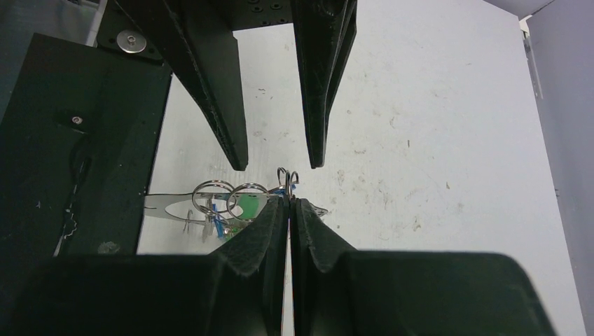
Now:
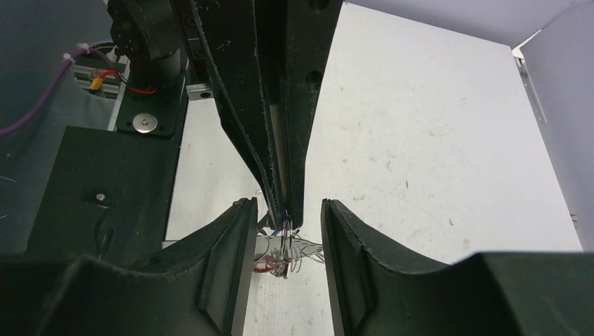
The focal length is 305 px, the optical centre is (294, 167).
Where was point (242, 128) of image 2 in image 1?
moved
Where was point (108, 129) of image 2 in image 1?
[86, 43]
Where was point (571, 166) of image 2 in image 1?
[561, 143]
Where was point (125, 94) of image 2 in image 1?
[107, 6]
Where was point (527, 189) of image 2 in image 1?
[520, 161]
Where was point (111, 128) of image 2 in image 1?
[90, 43]
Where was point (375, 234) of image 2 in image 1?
on the gripper
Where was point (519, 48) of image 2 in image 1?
[525, 20]
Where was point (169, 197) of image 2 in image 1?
[158, 129]
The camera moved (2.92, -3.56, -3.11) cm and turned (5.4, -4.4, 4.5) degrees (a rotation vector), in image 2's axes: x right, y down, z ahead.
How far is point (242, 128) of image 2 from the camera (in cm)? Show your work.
Same point in image 1: it moved, so can't triangulate
Estimated depth ≈ 13.4 cm
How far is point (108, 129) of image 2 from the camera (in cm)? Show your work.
Same point in image 1: (86, 43)
Lens distortion: small
Corrected for the turn = (86, 43) rotated by (-5.4, 4.4, -4.5) degrees = (117, 95)
Parallax in y = 95 - 129 = -34 px
Pixels from centre = 95 - 167 = -72 px
Depth = (focal length · move down - pixels from centre · move ahead) / parallax = (305 · (-3.56) - (-72) · (-3.11)) / (-34) = (-1085.8 - 223.92) / (-34) = -1309.72 / (-34) = 38.5 cm
